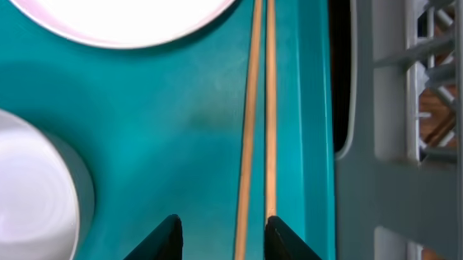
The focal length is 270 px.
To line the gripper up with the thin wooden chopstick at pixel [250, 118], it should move 0.019 metres to the right and 0.002 metres up.
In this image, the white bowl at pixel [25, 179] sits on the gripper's left.
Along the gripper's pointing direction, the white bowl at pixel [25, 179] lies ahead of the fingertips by 0.077 metres.
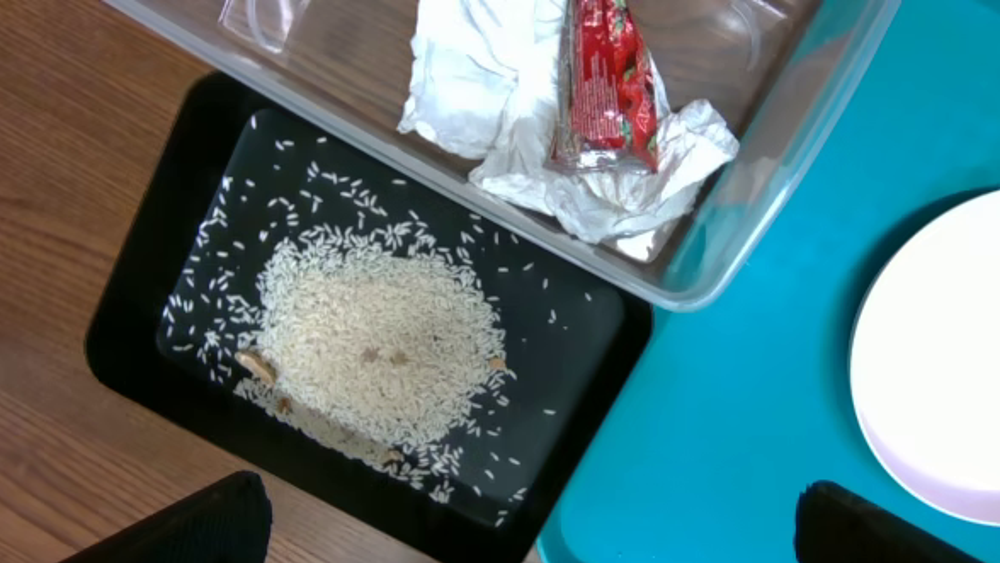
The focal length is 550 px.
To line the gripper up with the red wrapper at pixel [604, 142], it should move 0.034 metres to the right and 0.026 metres up.
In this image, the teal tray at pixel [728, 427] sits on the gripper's right.
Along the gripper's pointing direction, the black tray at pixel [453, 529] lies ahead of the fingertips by 0.169 metres.
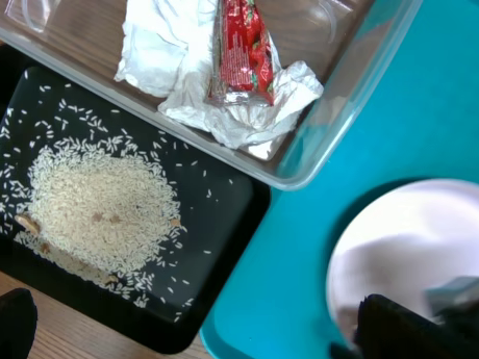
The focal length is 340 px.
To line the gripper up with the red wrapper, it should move 0.035 metres to the right and 0.036 metres up.
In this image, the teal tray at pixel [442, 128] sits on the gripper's right.
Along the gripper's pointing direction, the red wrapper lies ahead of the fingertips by 0.204 metres.
